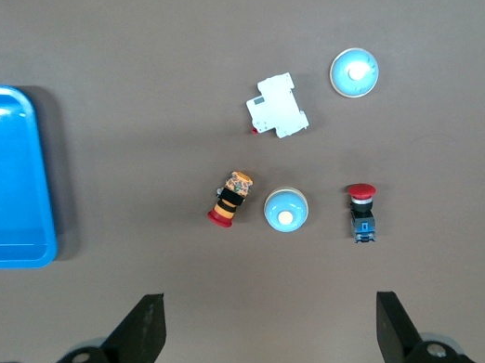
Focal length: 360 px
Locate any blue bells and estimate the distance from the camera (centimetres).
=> column 287, row 210, 49.5 centimeters
